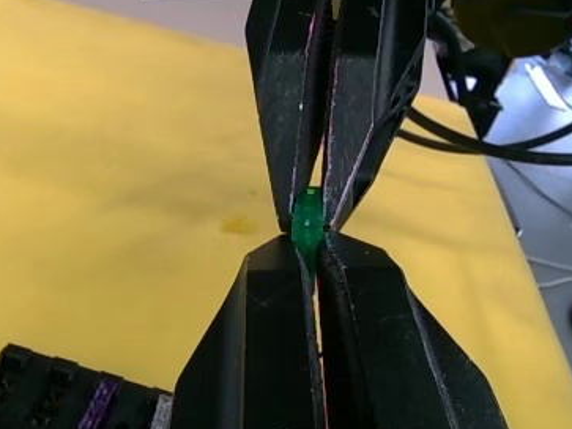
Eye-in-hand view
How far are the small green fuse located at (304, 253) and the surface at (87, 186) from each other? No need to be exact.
240 mm
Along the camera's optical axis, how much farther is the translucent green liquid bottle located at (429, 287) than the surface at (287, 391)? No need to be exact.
I don't see the translucent green liquid bottle anywhere in the frame.
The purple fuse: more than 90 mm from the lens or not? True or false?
True
